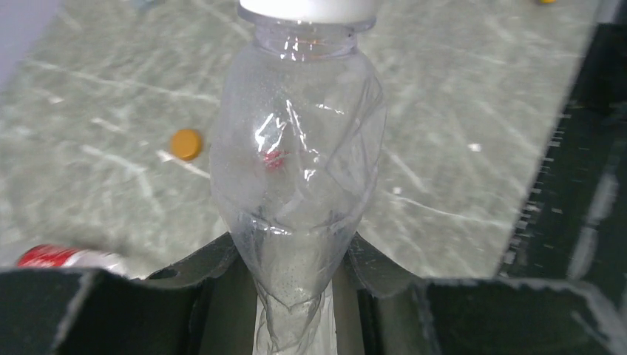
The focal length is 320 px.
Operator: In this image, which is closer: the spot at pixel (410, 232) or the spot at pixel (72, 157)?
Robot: spot at pixel (410, 232)
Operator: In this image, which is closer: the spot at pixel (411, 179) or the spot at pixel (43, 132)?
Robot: spot at pixel (411, 179)
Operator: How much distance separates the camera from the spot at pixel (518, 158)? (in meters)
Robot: 0.369
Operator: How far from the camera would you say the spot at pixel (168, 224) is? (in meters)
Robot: 0.395
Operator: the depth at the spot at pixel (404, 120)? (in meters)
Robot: 0.392
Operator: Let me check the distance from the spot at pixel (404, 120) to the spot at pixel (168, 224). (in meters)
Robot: 0.319
